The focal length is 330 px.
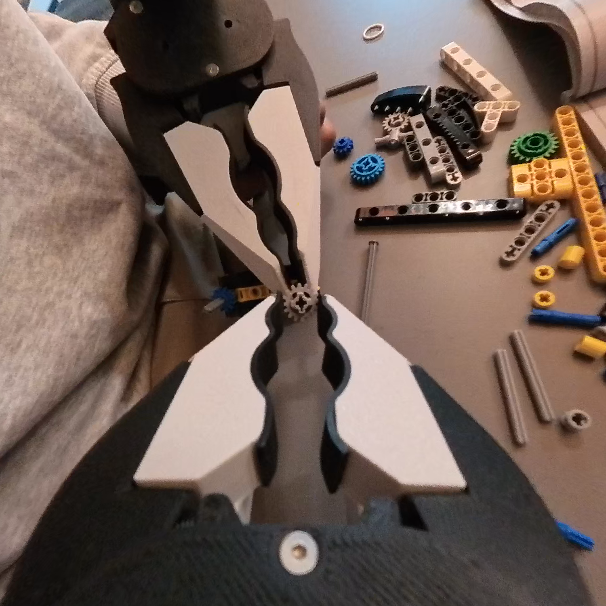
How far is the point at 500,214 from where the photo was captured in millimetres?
172

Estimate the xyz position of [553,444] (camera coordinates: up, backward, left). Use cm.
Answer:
(-5.7, -12.6, -9.9)

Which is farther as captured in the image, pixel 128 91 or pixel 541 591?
pixel 128 91

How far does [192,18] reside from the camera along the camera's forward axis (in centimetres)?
15.8

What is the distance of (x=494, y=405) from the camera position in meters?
0.138

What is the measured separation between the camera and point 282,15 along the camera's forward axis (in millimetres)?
345

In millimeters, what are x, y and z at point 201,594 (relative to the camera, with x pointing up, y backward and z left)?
(-41, -42, 14)

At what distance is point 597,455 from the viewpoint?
0.120 metres

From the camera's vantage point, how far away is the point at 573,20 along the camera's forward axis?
17.7 centimetres

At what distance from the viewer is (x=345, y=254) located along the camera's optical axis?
0.198 metres

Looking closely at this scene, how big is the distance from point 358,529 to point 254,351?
0.187ft

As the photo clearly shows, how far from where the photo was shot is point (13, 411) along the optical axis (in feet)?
0.517

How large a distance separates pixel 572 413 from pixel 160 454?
145 millimetres

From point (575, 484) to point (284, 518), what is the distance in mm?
119

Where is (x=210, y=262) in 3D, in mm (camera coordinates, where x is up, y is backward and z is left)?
(32, -275, 77)

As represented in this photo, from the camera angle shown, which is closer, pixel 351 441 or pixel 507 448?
pixel 351 441

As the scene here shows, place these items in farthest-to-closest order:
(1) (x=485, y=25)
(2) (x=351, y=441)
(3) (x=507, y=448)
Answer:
(1) (x=485, y=25), (3) (x=507, y=448), (2) (x=351, y=441)

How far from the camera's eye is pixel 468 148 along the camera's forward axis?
0.193 meters

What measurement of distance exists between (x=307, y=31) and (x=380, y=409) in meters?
0.362

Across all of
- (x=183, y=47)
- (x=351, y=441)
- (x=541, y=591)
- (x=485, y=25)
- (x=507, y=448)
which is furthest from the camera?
(x=485, y=25)

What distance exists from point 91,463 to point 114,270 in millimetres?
171

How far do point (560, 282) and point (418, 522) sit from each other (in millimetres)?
145

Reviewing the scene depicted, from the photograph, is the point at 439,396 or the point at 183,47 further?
the point at 183,47
